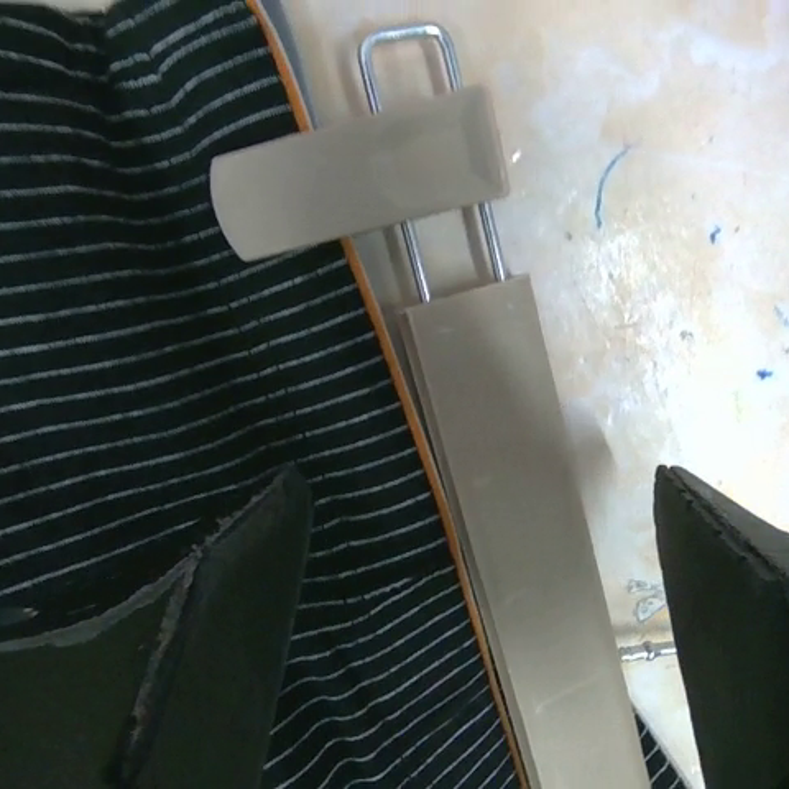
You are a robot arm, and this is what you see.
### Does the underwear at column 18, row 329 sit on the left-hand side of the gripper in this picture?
Yes

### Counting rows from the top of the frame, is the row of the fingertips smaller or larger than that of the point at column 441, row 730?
Smaller

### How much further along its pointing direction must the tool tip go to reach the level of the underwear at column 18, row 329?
1.3 centimeters

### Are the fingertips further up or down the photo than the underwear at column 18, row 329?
Down

